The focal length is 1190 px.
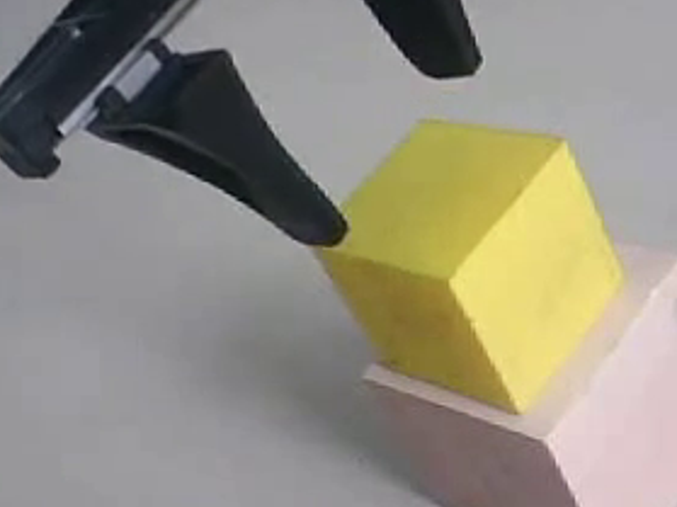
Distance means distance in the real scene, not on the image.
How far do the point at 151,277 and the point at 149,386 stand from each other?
0.09m

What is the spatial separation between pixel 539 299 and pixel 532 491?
2.69 inches

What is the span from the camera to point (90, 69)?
0.30 metres

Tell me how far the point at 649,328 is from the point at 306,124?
0.37m

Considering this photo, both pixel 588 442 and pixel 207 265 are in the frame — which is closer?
pixel 588 442

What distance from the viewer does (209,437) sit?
545 mm

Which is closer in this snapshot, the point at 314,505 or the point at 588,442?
the point at 588,442

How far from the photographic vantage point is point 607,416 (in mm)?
373

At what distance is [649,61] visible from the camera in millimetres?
613

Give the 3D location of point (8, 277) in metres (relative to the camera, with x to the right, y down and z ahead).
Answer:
(-0.204, 0.015, 0.738)

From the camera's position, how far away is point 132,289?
0.67 meters

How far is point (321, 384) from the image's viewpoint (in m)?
0.54

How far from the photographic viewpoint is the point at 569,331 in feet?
1.23

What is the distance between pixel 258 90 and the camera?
0.78 metres

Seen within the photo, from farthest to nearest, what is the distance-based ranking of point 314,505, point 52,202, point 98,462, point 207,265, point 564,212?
1. point 52,202
2. point 207,265
3. point 98,462
4. point 314,505
5. point 564,212

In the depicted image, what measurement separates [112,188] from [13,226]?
0.250 feet

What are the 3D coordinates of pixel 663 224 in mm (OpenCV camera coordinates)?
(141, -12, 520)

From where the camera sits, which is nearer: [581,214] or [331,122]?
[581,214]

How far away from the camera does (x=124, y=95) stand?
30.7 cm

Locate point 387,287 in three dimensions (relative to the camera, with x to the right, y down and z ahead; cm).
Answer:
(1.5, 1.0, 35.9)

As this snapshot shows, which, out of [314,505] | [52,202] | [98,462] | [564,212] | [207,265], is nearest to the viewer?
[564,212]

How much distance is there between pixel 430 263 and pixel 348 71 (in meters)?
0.42

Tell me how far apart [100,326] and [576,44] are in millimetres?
300
